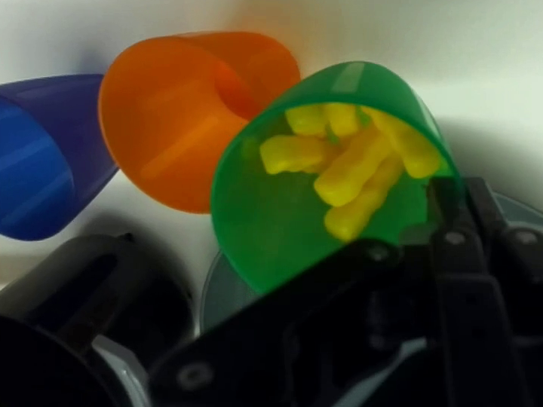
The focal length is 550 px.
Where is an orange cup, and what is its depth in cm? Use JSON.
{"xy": [170, 112], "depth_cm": 27.1}
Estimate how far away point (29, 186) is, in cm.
31.0
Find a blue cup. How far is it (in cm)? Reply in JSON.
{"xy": [12, 157], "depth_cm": 31.0}
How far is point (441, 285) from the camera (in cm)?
10.2
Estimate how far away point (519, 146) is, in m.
0.287
